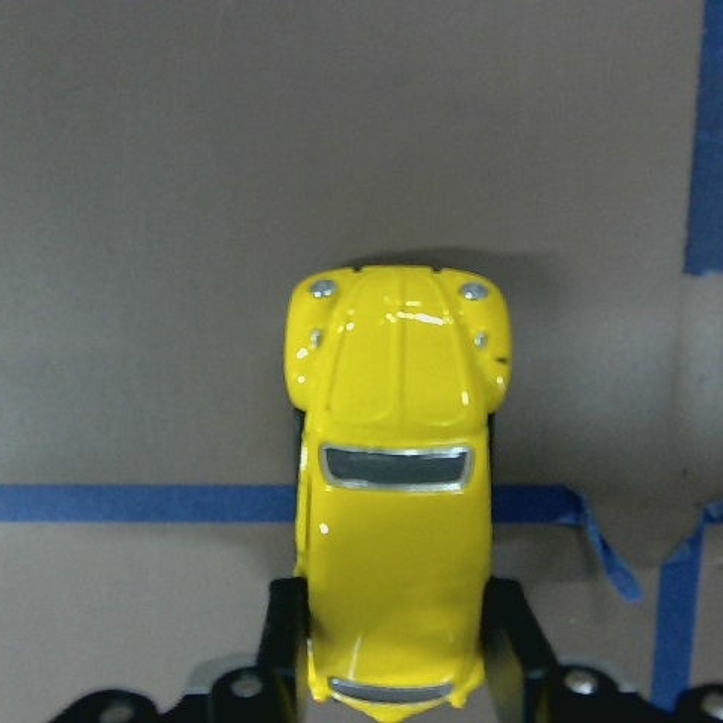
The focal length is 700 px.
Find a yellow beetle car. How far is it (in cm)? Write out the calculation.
Position in the image: (398, 350)
Edges: (298, 494), (488, 494)
Span in the image = 488 − 298 = 190 px
True span ≈ 3.8 cm
Distance = focal length × true span / span in the image = 700 × 3.8 / 190 = 14.0 cm
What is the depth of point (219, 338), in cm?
16.8
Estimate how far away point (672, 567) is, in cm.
17.6
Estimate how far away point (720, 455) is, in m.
0.17
